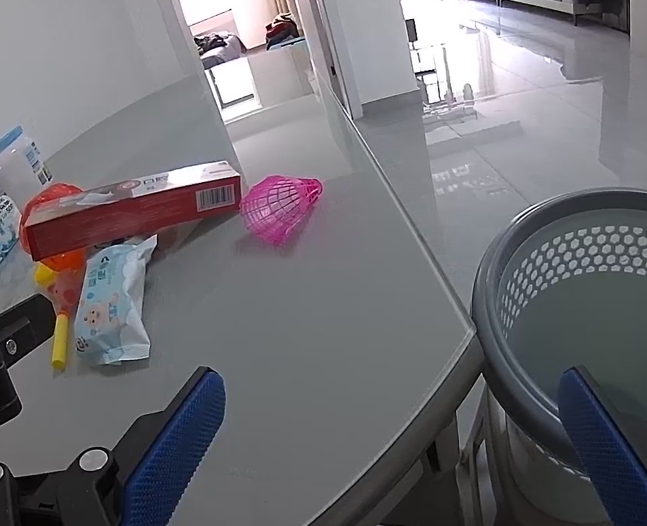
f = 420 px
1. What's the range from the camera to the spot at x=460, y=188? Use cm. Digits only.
161.7
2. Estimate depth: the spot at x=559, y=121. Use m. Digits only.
1.842
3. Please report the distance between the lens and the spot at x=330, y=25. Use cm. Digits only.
208.8
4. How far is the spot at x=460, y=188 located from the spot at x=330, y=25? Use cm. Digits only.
126.0
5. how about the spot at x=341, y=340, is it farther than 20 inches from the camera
Nope.
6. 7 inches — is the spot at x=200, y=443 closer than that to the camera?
Yep.
